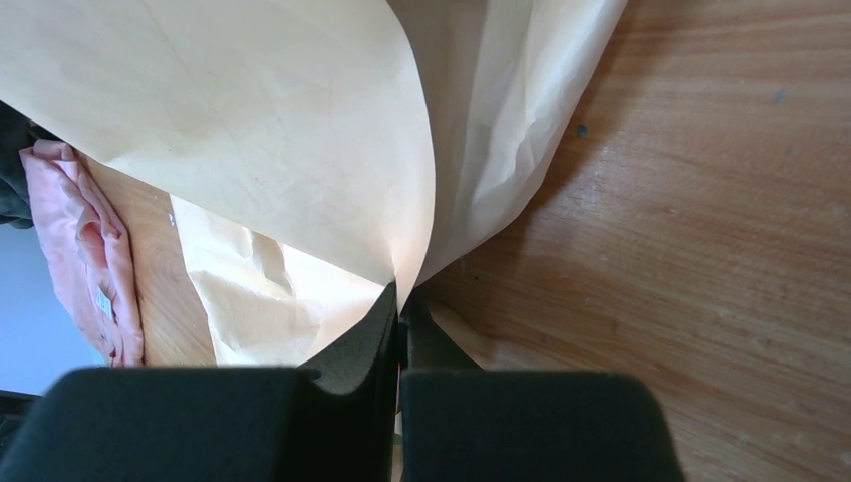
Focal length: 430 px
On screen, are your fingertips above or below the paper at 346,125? The fingertips appear below the paper at 346,125 in the picture.
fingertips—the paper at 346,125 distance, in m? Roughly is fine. My estimate: 0.06 m.
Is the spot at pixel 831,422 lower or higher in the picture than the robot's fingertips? The spot at pixel 831,422 is lower in the picture.
